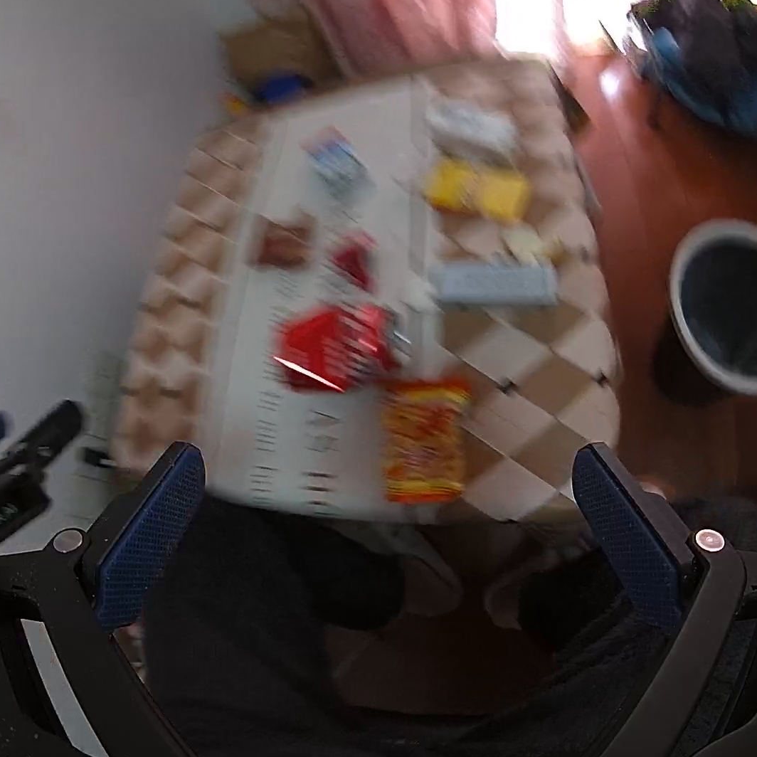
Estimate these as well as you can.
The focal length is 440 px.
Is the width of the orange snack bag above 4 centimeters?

Yes

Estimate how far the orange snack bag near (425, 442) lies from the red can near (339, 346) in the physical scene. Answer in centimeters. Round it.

11 centimeters

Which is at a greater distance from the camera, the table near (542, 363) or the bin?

The bin

